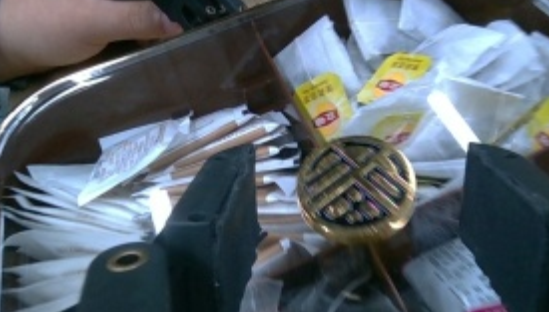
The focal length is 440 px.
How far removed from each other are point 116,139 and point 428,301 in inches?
6.78

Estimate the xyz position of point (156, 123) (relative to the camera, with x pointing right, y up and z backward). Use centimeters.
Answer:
(-6.2, 1.8, -24.0)

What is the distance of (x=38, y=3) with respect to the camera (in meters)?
0.27

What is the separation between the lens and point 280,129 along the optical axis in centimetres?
19.9

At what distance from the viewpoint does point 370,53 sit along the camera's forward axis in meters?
0.20

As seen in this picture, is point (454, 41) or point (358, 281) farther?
point (454, 41)

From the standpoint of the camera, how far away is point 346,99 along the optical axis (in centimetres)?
19.6

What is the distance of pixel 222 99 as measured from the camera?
0.24 meters

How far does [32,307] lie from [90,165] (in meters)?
0.09

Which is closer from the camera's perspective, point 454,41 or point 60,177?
point 454,41

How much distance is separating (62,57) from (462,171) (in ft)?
0.83

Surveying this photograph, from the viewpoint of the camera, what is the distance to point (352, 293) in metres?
0.13

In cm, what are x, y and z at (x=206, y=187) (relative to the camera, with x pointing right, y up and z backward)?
(-1.2, -0.6, -8.4)

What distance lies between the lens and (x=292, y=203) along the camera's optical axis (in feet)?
0.53

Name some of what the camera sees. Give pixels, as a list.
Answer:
- brass knob [356,187]

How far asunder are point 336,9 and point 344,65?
3.6cm

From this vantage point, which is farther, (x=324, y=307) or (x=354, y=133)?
(x=354, y=133)

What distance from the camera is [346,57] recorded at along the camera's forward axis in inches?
8.08
